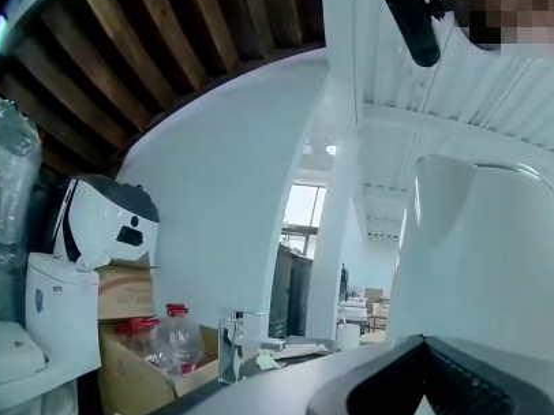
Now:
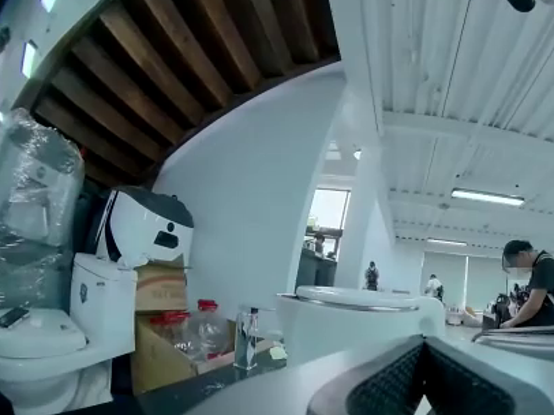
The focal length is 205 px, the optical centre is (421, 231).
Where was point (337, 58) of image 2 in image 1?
[322, 44]
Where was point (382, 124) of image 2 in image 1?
[362, 117]
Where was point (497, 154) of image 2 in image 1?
[474, 153]
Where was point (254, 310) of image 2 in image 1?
[239, 314]
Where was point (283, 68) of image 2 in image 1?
[263, 52]
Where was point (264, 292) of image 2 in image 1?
[236, 294]
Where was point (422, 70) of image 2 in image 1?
[406, 64]
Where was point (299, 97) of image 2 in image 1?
[277, 83]
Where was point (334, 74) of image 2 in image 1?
[317, 61]
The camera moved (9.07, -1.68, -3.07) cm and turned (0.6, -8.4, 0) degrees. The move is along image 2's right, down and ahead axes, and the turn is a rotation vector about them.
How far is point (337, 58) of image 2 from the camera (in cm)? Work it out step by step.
Match in image 1: (322, 44)
Lens distortion: too large to triangulate
Depth ≈ 133.8 cm
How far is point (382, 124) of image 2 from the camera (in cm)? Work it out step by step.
Match in image 1: (362, 117)
Lens distortion: too large to triangulate
Depth ≈ 206.1 cm
